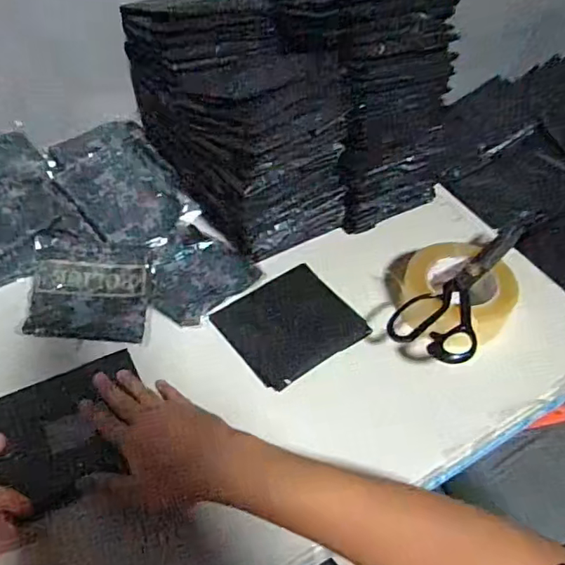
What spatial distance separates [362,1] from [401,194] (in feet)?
0.79

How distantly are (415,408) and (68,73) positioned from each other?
1.876 ft

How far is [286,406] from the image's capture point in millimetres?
588

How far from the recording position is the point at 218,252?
65.9cm

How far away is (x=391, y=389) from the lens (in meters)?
0.58

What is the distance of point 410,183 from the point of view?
0.70 m

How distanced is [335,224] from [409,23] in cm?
23.9

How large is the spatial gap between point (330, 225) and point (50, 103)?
0.38 m

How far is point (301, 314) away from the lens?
615 millimetres

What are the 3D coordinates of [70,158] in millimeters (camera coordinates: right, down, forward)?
(-267, -154, 692)

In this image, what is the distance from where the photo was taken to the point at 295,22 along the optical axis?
1.861 feet

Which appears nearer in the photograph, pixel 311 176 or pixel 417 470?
pixel 417 470

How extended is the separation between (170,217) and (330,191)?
0.660ft

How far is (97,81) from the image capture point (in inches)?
27.35

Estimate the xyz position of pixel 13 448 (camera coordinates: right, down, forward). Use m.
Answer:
(-0.232, 0.145, 0.453)

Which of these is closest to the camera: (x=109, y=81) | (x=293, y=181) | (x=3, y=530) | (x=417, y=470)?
(x=3, y=530)

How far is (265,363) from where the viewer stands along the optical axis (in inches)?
22.68

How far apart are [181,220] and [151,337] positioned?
163mm

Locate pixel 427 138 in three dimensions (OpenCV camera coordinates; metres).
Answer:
(0.174, -0.171, 0.658)

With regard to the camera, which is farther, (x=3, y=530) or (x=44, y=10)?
(x=44, y=10)

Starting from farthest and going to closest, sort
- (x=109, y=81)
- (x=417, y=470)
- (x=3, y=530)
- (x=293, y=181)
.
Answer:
1. (x=109, y=81)
2. (x=293, y=181)
3. (x=417, y=470)
4. (x=3, y=530)

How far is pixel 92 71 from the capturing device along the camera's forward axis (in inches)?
27.06
